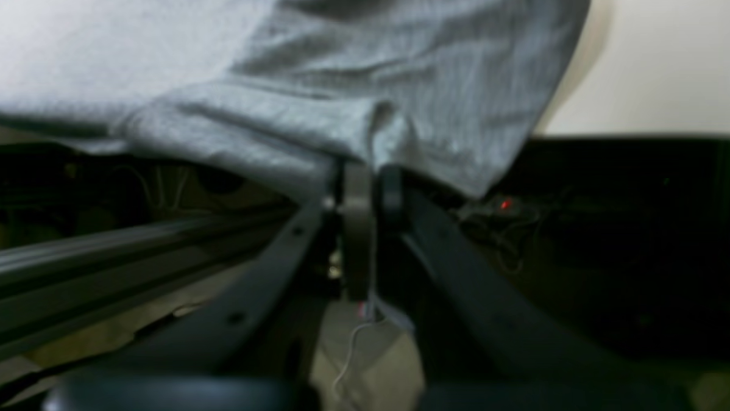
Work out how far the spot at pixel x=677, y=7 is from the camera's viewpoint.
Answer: About 18.2 centimeters
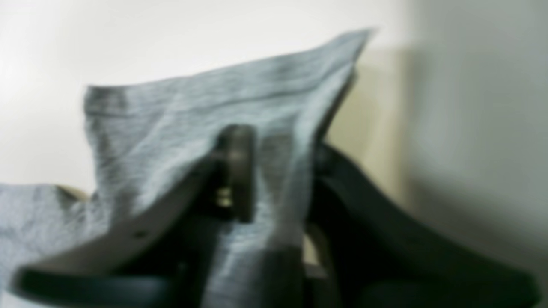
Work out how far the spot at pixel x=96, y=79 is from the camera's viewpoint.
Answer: About 19.2 centimeters
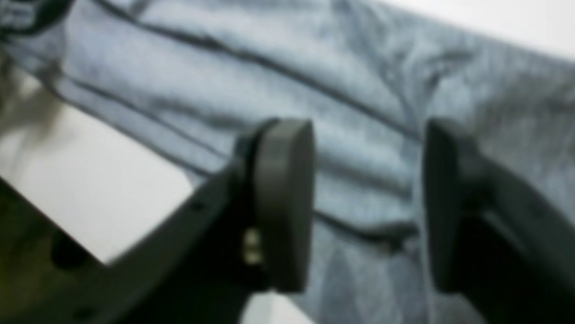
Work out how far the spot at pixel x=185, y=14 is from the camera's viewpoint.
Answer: About 32.1 centimeters
